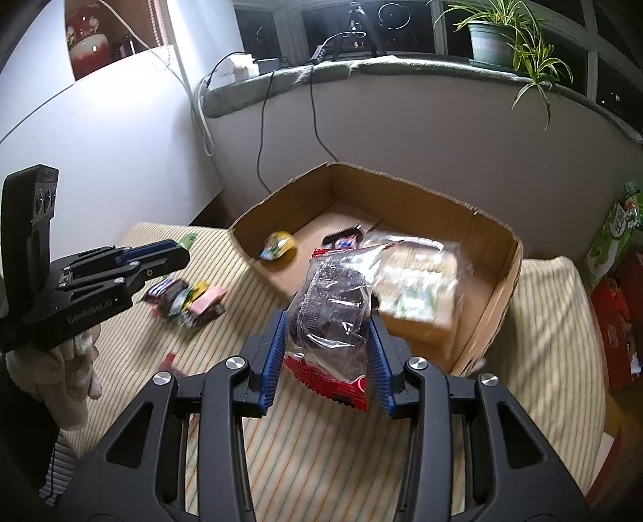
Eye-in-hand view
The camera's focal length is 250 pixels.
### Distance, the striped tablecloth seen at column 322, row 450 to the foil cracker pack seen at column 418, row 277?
15.7 centimeters

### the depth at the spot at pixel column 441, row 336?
15.8 centimeters

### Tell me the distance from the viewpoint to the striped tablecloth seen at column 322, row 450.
14.3 centimeters

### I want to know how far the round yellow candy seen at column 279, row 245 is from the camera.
27.4 centimeters

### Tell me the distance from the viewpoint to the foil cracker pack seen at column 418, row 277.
18.7 centimeters

